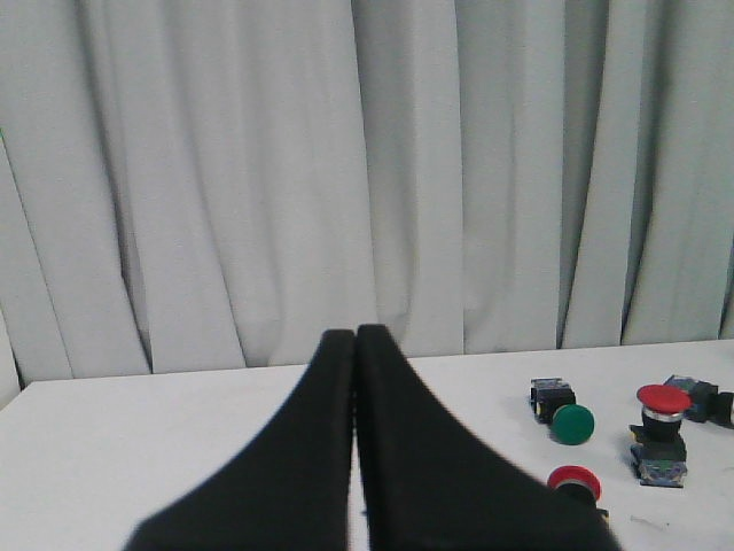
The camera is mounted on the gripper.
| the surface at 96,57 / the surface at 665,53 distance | 0.63 m |
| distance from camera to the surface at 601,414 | 0.63 m |
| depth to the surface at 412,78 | 0.60 m |
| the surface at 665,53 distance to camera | 0.63 m |
